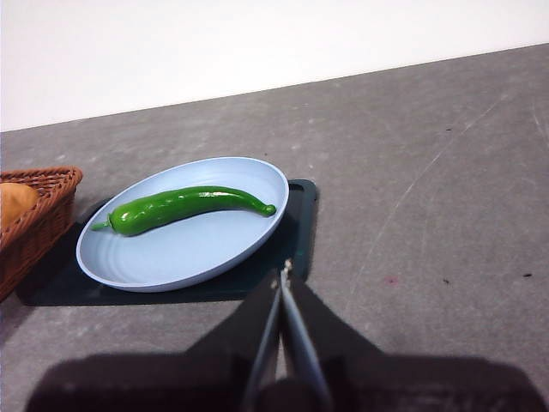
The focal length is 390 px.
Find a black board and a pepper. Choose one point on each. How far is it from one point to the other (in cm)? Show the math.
Black board: at (299, 224), depth ~ 36.1 cm
Pepper: at (176, 207), depth ~ 38.6 cm
Difference in the image plane ~ 12.3 cm
Depth difference = 38.6 - 36.1 = 2.5 cm
Straight-line distance = sqrt(difference in the image plane**2 + depth difference**2) = sqrt(12.3**2 + 2.5**2) = 12.6 cm
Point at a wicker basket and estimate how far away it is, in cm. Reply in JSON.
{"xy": [31, 219], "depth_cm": 34.9}
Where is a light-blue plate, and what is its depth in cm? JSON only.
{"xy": [188, 253], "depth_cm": 35.2}
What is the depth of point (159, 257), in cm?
35.4
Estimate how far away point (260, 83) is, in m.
0.750
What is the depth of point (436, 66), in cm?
67.0
